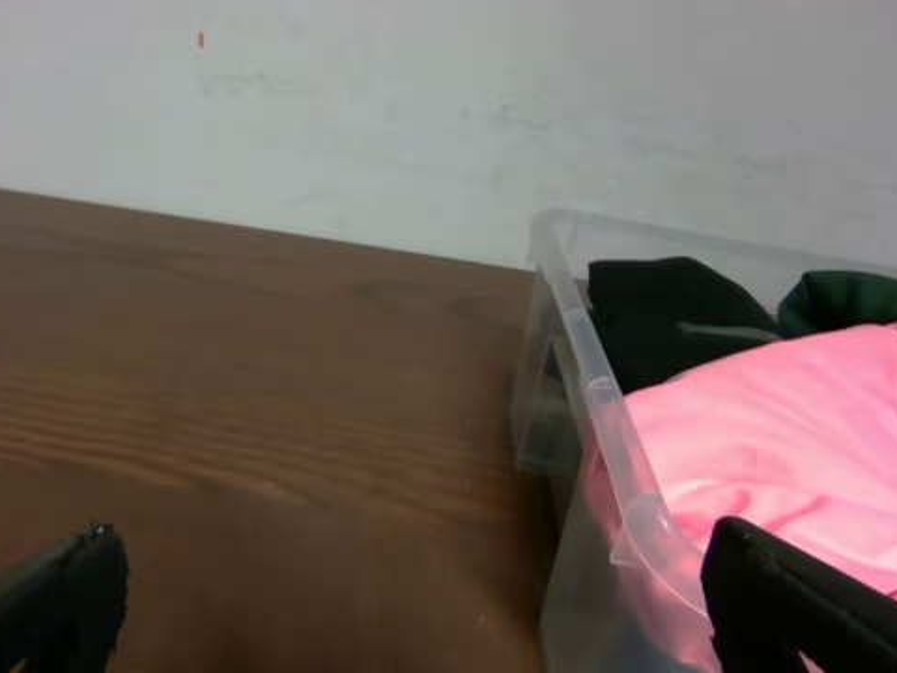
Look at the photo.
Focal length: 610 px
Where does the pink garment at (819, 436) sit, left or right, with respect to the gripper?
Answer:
Right.
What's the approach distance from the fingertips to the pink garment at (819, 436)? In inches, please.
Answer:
4.4 inches.
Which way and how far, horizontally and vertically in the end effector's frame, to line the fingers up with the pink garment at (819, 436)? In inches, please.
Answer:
6.0 inches right / 2.2 inches down.
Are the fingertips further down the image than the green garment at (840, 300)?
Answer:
Yes.
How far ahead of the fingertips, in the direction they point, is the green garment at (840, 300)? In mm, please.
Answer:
243 millimeters.
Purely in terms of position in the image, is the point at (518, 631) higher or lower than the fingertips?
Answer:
Lower.
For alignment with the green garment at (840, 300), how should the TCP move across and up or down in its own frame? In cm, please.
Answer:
24.6 centimeters right / 5.7 centimeters down.
